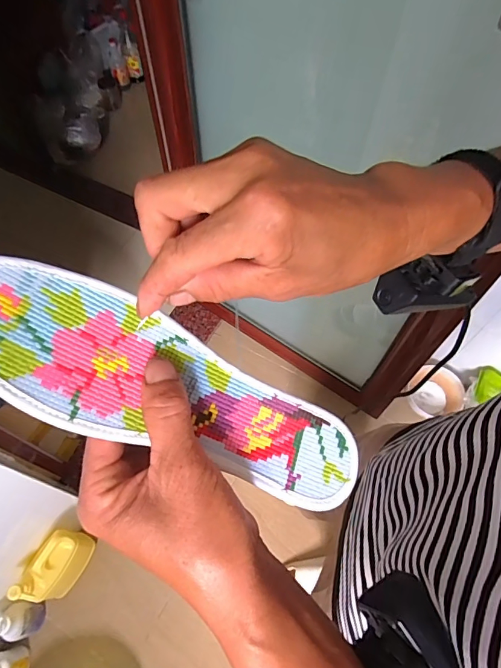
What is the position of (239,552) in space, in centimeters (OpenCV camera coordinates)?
(-0.5, 9.4, 18.0)

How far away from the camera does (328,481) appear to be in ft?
0.775

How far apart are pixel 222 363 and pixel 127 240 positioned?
160.7 centimetres

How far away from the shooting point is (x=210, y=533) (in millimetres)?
178

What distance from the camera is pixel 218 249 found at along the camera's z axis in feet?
0.574

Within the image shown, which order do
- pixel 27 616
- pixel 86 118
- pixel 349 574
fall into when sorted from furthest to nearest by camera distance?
pixel 86 118 > pixel 27 616 > pixel 349 574

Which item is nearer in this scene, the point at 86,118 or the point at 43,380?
the point at 43,380

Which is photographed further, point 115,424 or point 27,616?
point 27,616

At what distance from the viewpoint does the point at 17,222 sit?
1.831 meters

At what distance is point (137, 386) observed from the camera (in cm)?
20.9

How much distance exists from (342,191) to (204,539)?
0.161 m

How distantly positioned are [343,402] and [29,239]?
4.896 feet

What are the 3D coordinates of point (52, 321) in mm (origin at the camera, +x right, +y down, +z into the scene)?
(-94, -6, 196)

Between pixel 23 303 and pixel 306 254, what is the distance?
130 mm

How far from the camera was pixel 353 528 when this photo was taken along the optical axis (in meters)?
0.420

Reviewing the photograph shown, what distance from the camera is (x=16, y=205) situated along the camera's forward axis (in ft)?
5.923

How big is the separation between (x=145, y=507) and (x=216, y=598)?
4.9 centimetres

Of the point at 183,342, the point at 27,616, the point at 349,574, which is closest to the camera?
the point at 183,342

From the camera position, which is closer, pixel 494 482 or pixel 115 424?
pixel 115 424

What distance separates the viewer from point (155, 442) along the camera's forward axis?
19.0 cm

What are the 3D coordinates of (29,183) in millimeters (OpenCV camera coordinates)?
(-928, -628, 1746)

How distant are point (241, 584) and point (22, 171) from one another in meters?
2.381

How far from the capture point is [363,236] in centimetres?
18.7
